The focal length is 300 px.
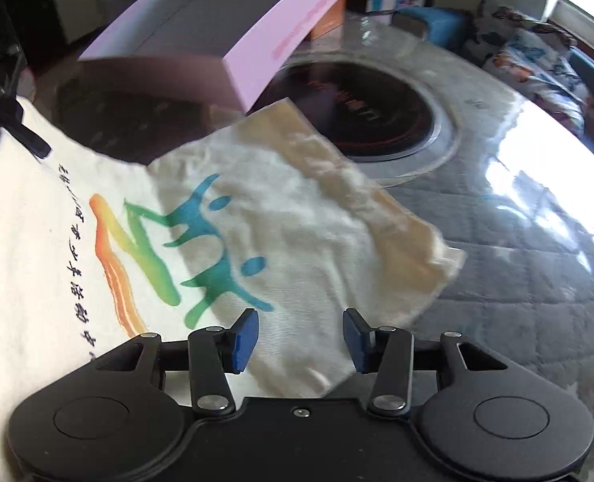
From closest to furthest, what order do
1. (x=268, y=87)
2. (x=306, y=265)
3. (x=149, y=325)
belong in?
(x=149, y=325) < (x=306, y=265) < (x=268, y=87)

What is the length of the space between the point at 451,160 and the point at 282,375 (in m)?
0.258

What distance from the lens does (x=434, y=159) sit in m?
0.274

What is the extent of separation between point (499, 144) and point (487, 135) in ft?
0.062

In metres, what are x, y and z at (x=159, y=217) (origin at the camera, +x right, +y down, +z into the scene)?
(-0.109, -0.019, 0.224)

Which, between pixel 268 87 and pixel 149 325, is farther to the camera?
pixel 268 87

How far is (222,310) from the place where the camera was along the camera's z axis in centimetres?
18.5

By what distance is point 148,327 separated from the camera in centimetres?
15.5

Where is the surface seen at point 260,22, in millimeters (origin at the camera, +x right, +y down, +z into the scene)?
(-40, -234, 262)

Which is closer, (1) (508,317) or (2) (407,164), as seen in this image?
(1) (508,317)

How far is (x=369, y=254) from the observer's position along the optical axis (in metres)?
0.200

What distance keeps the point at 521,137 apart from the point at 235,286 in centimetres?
40.4

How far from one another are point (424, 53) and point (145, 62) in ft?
1.521

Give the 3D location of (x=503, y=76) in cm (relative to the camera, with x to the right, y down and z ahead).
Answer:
(97.7, -78.5, 103.3)

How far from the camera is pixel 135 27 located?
38.3 cm

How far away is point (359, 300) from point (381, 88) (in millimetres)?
297

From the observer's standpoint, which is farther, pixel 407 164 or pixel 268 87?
pixel 268 87

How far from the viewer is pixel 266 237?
208mm

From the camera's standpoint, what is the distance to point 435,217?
0.768ft

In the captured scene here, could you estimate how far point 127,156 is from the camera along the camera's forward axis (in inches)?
11.13

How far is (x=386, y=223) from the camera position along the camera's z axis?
209 millimetres

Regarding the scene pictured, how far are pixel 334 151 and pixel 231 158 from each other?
0.090m

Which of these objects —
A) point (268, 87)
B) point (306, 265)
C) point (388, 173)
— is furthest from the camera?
point (268, 87)
